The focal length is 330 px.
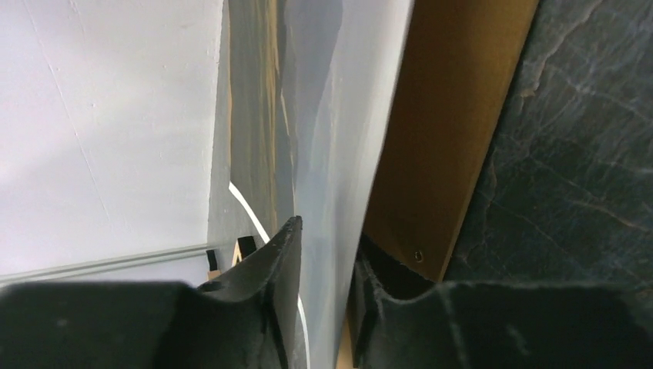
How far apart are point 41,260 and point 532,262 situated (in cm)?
114.5

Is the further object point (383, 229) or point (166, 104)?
point (166, 104)

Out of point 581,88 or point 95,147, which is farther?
point 95,147

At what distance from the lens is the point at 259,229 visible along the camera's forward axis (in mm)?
366

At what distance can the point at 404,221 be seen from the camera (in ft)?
0.470

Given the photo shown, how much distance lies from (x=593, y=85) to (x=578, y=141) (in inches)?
0.53

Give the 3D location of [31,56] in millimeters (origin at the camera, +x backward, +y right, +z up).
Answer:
(-468, -414, 183)

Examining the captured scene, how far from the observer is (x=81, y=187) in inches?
27.81

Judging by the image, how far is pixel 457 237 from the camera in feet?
0.393

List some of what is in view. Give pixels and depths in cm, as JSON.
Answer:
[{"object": "brown board", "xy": [447, 115], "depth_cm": 11.8}]

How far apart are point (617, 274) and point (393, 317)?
6.8 cm

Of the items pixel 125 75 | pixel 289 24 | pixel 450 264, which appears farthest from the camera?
pixel 125 75

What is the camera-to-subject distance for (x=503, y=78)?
0.318ft

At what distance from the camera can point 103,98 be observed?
55.3 cm

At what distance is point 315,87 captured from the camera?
21.3cm

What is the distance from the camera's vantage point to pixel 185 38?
1.670ft

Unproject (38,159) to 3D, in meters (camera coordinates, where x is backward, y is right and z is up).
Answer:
(-0.615, -0.533, 0.049)

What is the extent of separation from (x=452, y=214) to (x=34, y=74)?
627 mm
